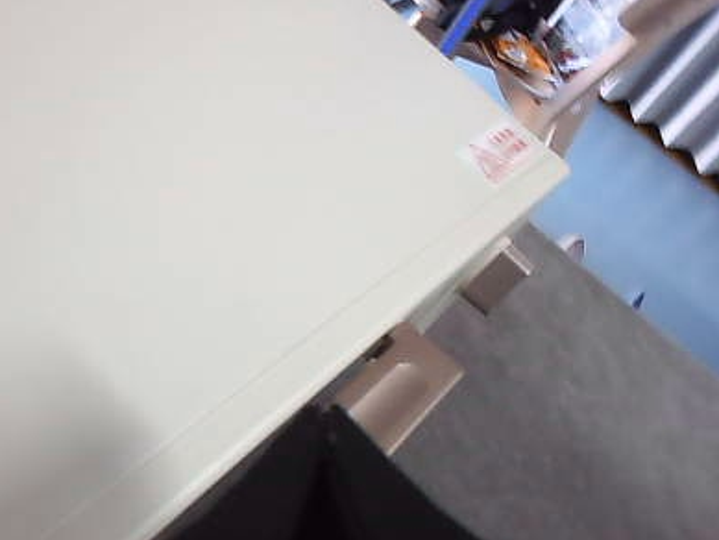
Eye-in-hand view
Input: Where along the depth axis is pixel (527, 182), counting from the camera?
Output: approx. 34.4 cm
Input: Does pixel (666, 487) sit beyond the 30 cm mark from the camera? Write 1 for yes and 0 for no.
Output: 1
Input: how far away is pixel (283, 254) from the camera in this shot
Output: approx. 24.8 cm
Input: Quick sanity check: pixel (348, 463) more than 8 cm out from the camera? Write 1 for yes and 0 for no.
Output: 1
Input: Checking: how far is pixel (394, 174) from my camera right now?
Output: approx. 30.4 cm
Input: How far is pixel (52, 95) from where the picture was taken?
Output: approx. 24.6 cm
Input: How distant is pixel (52, 95) from pixel (527, 182)?
Output: approx. 18.8 cm
Input: Give me the range from the camera to pixel (231, 74).
Output: approx. 29.7 cm
